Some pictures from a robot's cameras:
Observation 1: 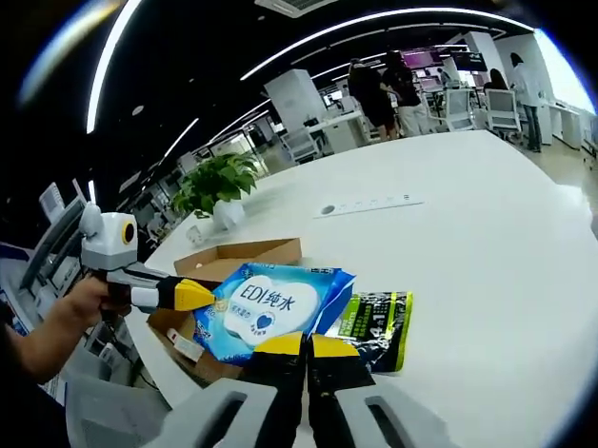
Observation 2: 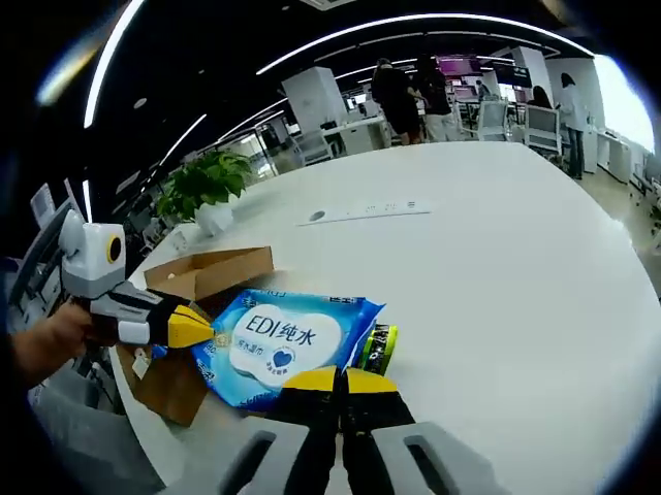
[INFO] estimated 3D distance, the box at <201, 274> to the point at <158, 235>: 573.3 cm
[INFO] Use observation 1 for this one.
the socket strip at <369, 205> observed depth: 47.2 cm
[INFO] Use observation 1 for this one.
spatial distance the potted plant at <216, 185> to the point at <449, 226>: 72.7 cm
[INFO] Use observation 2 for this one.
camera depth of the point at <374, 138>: 273.8 cm
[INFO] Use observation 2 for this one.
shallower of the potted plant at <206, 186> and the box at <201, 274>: the box
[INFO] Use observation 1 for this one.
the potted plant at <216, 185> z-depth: 70.2 cm
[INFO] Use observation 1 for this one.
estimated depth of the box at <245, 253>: 49.8 cm
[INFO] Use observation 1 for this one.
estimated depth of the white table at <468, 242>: 24.6 cm
